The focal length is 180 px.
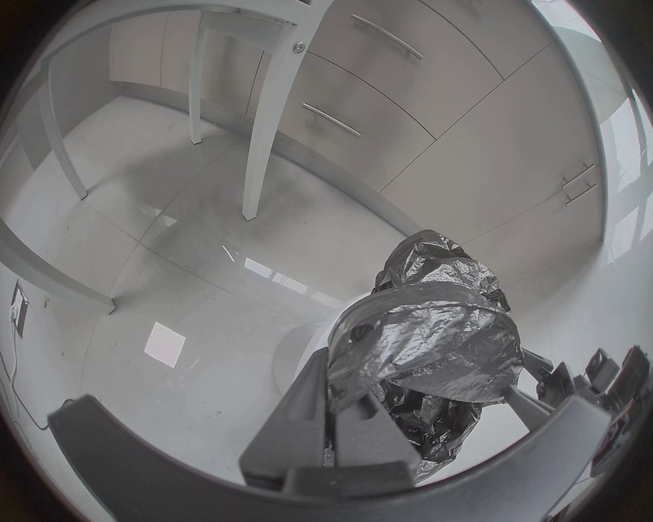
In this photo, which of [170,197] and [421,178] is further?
[421,178]

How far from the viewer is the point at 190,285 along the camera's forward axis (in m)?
0.29

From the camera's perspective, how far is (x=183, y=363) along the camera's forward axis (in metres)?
0.23

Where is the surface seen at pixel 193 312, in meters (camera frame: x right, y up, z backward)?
(-0.253, -0.100, -0.278)

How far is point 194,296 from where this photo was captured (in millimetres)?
290

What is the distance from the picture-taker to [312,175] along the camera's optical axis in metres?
0.56

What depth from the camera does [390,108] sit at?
11.78 inches

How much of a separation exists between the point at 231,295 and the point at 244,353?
0.382ft

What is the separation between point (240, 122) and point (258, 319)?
1.973ft

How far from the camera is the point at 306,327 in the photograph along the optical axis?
373mm

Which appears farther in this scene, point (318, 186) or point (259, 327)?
point (318, 186)

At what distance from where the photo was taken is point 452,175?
37.6cm

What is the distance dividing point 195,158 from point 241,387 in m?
0.58

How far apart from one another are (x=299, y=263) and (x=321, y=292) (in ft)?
0.29

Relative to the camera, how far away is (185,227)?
0.32 metres

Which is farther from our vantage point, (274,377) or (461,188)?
(461,188)

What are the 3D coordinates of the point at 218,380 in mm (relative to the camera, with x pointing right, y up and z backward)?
(-199, -223, -254)

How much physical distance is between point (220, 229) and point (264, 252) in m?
0.12

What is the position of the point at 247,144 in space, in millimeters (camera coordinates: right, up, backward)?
(-260, 380, -484)

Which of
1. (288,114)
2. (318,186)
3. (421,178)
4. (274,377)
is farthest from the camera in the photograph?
(318,186)

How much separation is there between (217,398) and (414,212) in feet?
2.28

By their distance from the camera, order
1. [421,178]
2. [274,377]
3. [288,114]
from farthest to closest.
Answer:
1. [421,178]
2. [288,114]
3. [274,377]

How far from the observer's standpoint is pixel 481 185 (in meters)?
0.36
